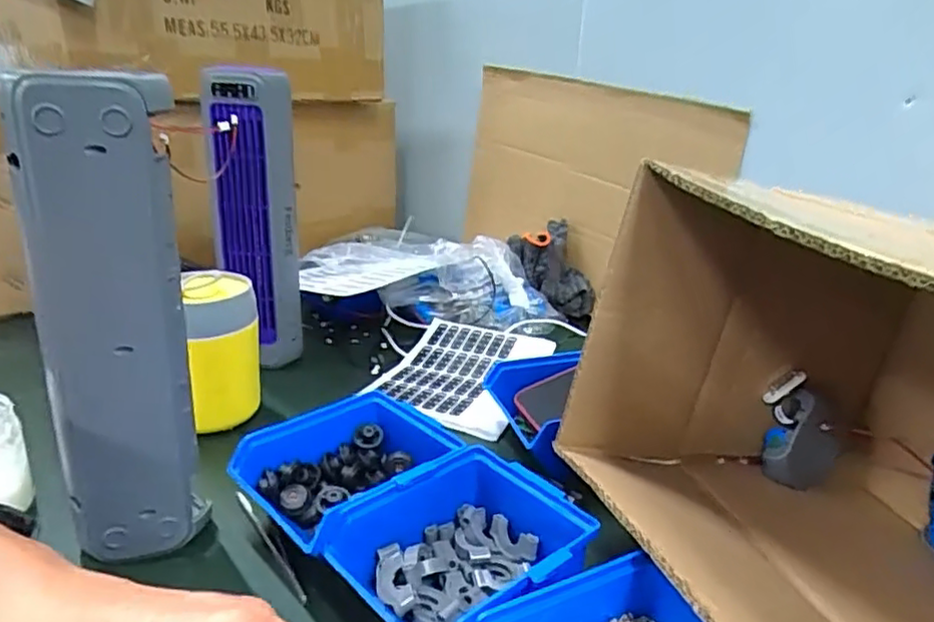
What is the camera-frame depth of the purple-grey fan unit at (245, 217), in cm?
66.5
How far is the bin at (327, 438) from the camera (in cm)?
47.5
